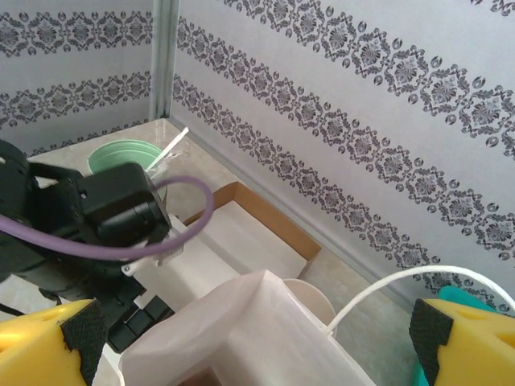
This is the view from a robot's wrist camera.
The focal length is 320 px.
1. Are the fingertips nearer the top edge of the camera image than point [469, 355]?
yes
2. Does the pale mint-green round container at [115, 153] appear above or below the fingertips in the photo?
above
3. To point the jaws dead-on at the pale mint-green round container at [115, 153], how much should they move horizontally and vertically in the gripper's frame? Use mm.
left by 212 / down by 75
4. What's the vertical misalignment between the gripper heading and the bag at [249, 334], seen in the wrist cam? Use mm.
down by 167
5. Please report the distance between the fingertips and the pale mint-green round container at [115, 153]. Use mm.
447
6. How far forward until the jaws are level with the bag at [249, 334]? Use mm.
137
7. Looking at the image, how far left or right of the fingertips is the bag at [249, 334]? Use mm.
left by 7
